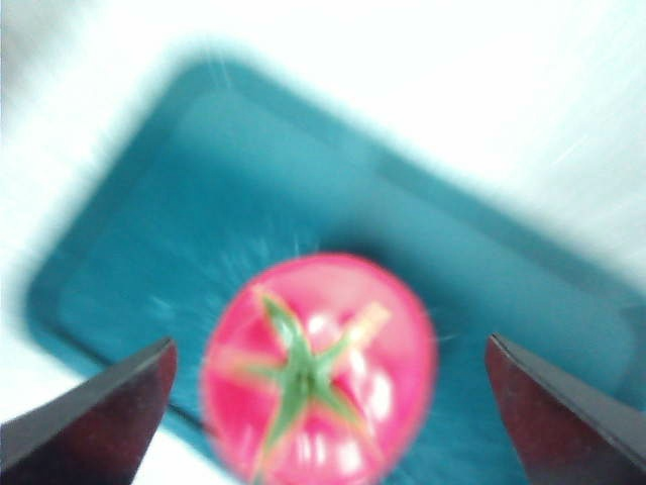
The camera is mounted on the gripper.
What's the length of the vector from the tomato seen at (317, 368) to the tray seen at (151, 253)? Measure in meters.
Close to 0.107 metres.
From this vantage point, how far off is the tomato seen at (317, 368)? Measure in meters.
Roughly 0.139 metres from the viewpoint.
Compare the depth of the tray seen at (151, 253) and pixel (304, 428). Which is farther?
That would be the tray seen at (151, 253).
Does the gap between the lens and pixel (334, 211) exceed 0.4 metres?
Nope.
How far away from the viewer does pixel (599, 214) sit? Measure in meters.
That's 0.209 metres.
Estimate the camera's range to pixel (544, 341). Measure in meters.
Approximately 0.197 metres.
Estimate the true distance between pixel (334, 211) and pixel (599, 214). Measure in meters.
Around 0.121 metres.
